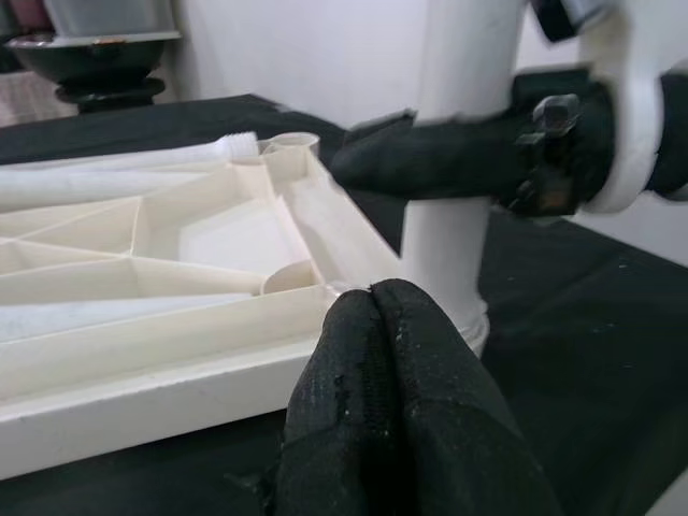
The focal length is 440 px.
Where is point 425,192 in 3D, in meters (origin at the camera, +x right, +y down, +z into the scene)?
(0.027, -0.023, 0.150)

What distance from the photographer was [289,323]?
18.7cm

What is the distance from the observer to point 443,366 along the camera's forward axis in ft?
0.215

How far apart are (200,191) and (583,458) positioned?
0.288m

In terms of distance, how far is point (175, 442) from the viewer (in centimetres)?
19.5

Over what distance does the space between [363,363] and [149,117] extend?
919 mm

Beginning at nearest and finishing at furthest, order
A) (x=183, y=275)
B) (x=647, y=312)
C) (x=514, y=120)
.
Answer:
(x=514, y=120) → (x=183, y=275) → (x=647, y=312)

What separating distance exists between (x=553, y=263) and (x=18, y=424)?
36.1 centimetres

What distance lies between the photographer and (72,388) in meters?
0.158

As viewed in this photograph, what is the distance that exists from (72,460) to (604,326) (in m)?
0.307

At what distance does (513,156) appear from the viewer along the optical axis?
0.144 meters

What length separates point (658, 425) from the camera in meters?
0.225

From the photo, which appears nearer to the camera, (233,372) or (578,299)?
(233,372)

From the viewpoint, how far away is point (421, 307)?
0.076 m

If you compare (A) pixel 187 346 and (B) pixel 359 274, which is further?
(B) pixel 359 274

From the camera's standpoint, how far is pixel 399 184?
0.485 feet

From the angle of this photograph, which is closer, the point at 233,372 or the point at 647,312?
the point at 233,372

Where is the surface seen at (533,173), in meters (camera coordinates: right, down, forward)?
(0.064, -0.029, 0.149)

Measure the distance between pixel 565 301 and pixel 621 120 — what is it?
7.93 inches

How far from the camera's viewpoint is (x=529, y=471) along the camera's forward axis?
5.7cm

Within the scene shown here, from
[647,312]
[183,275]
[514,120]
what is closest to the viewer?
[514,120]

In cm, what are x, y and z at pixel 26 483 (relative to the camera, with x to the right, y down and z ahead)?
(-12.8, 8.9, 17.0)

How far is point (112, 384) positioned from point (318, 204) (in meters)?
0.212
